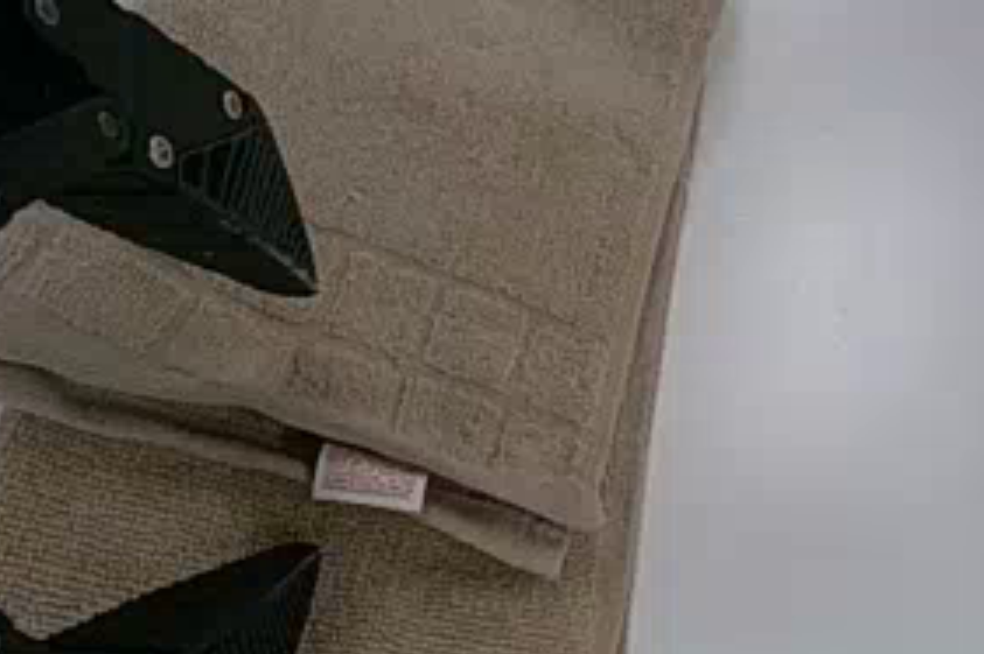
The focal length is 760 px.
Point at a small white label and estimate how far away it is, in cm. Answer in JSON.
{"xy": [355, 480], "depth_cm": 19.5}
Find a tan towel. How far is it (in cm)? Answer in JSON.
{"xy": [481, 120], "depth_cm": 24.7}
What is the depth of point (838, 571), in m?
0.257
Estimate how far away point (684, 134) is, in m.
0.277
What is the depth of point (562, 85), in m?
0.263
